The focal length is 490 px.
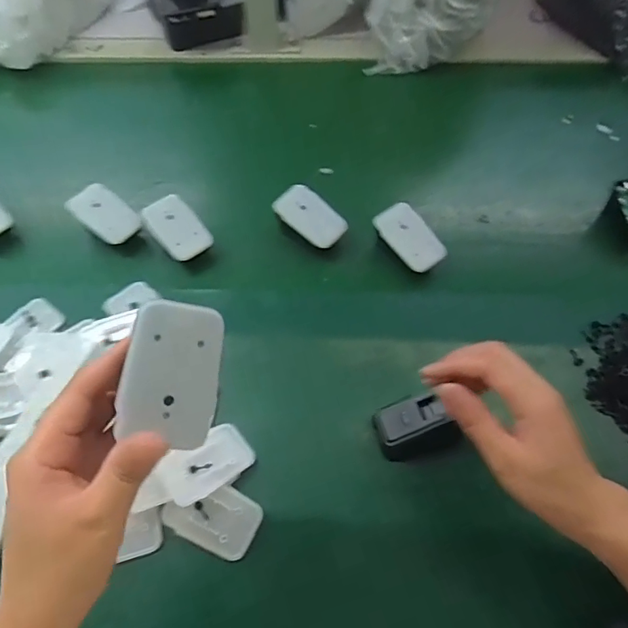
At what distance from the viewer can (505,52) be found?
0.710m

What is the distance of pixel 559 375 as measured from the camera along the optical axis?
0.432m

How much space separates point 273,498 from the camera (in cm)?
44.0

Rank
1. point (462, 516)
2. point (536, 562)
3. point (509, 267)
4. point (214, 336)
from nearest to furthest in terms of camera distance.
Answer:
point (214, 336)
point (536, 562)
point (462, 516)
point (509, 267)

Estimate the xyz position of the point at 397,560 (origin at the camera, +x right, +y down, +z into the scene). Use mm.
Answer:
(70, 205, 406)

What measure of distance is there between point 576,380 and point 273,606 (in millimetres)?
322

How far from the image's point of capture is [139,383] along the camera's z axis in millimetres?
226

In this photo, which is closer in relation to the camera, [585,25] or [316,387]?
[316,387]

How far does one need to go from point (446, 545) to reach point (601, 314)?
273mm

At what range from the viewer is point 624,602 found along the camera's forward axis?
30.3cm

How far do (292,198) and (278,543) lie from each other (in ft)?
1.056

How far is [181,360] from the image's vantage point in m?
0.236

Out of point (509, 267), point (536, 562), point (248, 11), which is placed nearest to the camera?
point (536, 562)

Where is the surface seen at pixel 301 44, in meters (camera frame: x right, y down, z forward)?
(-0.017, -0.378, 0.683)

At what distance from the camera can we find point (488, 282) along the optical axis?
0.481 m

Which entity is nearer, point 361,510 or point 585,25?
point 361,510

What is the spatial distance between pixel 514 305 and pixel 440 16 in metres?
0.386

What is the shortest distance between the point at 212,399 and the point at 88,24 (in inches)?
28.84

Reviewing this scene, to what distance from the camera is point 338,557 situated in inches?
16.51

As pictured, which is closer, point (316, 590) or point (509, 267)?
point (316, 590)

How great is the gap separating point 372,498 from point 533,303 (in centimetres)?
24.3

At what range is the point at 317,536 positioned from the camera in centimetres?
42.8

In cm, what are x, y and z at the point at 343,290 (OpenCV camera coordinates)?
(3.0, -2.3, 48.6)
